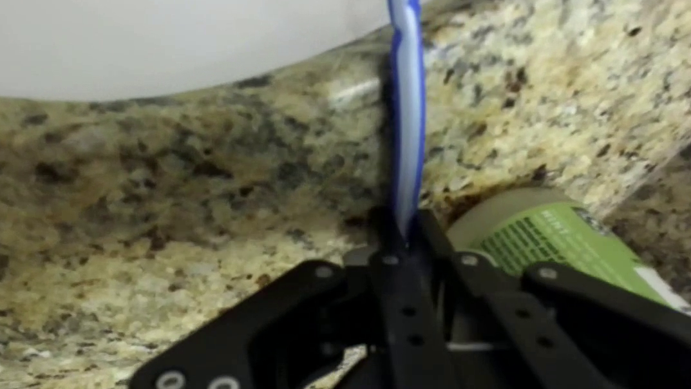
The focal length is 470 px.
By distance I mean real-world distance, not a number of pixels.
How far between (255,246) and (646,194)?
0.174 metres

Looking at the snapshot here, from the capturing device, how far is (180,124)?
0.128 m

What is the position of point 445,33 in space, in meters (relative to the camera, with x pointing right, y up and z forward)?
(0.028, 0.046, 0.136)

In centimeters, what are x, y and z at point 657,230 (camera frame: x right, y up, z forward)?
(13.4, -1.5, 21.2)

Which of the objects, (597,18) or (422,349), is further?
(597,18)

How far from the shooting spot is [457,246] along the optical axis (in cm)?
17.7

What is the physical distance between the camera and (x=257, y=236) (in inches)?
6.33

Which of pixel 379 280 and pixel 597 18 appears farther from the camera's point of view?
pixel 597 18

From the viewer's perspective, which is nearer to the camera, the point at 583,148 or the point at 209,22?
the point at 209,22

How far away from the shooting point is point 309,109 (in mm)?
136

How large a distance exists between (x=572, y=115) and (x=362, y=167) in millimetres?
80

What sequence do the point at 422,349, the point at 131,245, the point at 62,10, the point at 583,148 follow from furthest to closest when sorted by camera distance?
the point at 583,148, the point at 131,245, the point at 62,10, the point at 422,349

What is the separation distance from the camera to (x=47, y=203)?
126 millimetres

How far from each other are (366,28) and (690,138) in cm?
15.8

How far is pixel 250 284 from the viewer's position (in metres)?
0.176

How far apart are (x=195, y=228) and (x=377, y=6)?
3.46 inches

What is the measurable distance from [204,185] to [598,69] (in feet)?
0.442

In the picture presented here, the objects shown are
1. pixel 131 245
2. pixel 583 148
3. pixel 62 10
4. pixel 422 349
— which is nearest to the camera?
pixel 422 349

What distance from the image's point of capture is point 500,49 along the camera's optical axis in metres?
0.143

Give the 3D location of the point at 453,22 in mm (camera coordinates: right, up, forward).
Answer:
(30, 49, 136)

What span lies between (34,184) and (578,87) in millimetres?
171

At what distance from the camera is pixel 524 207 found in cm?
17.3

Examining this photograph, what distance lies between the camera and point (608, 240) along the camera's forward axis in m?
0.155
